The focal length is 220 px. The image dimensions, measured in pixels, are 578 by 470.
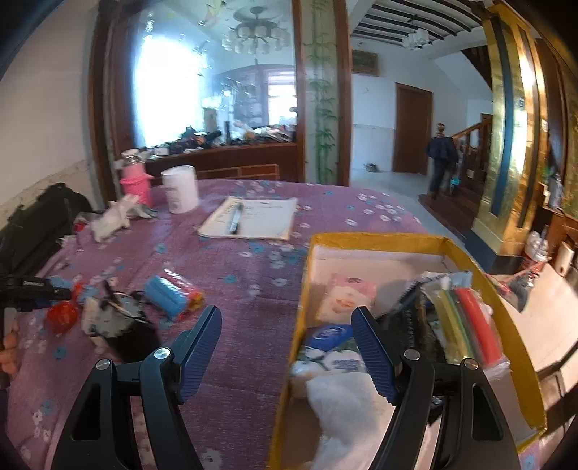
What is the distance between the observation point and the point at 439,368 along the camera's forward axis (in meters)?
0.062

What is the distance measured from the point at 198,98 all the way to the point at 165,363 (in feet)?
5.131

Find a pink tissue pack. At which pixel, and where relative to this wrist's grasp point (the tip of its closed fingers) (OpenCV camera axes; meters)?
(347,297), offset (0.063, 0.012, 0.091)

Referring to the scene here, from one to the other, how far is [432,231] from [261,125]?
1.957 m

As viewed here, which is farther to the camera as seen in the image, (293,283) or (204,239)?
(204,239)

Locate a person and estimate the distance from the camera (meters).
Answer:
[441,158], 2.148 meters

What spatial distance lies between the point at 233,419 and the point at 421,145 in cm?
530.0

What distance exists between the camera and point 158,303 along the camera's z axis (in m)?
0.236

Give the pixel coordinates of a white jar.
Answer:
(181, 193)

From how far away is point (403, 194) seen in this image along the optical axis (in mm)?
2948

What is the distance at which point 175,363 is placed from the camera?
0.067 meters

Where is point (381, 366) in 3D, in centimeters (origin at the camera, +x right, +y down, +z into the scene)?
(3.8, 4.6, 7.2)

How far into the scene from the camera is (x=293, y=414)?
0.442ft

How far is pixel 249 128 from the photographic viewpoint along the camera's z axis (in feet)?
3.691

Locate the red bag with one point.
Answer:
(61, 318)

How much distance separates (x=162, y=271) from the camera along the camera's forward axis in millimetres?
307

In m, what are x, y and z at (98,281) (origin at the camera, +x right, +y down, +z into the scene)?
(-0.326, 0.056, 0.283)

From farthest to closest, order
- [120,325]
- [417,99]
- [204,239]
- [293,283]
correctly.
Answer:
[417,99], [204,239], [293,283], [120,325]

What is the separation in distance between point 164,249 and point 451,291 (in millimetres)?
428

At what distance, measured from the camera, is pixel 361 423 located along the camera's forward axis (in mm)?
78

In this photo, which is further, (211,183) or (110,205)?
(211,183)

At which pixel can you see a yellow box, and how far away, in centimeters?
(379, 238), 30.3 centimeters

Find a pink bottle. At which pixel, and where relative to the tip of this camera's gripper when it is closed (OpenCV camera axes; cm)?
(136,180), offset (-40.5, -22.4, 35.3)
